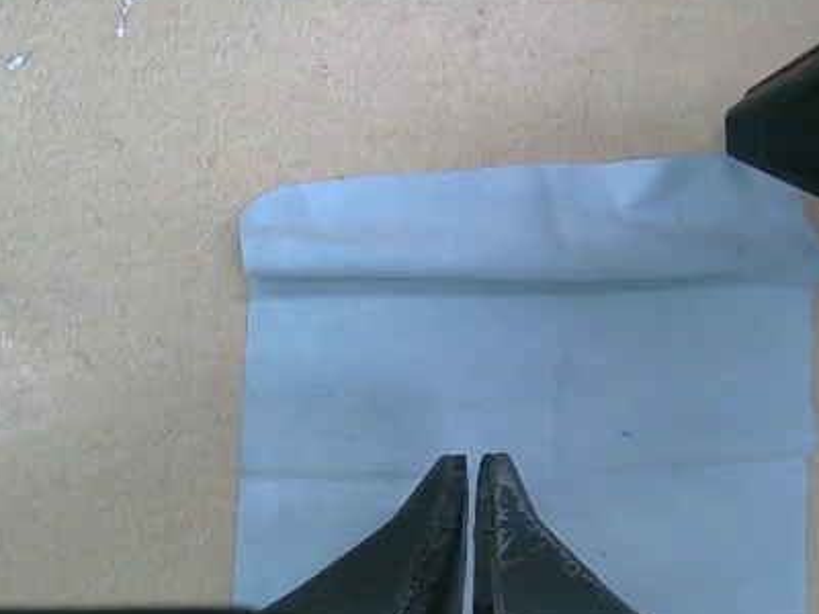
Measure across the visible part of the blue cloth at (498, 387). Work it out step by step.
True size ≈ 13.5 cm
Opposite edges: (247, 382), (810, 395)
Size in the image = sqrt((810 - 247)^2 + (395 - 382)^2) = 563 px
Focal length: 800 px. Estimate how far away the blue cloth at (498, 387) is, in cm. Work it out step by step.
Depth = focal length * true size / size in the image = 800 * 13.5 / 563 = 19.2 cm
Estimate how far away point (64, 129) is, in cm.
15.3
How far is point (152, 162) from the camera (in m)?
0.157
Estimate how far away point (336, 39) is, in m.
0.169
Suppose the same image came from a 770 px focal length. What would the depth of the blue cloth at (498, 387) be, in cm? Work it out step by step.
Depth = focal length * true size / size in the image = 770 * 13.5 / 563 = 18.5 cm
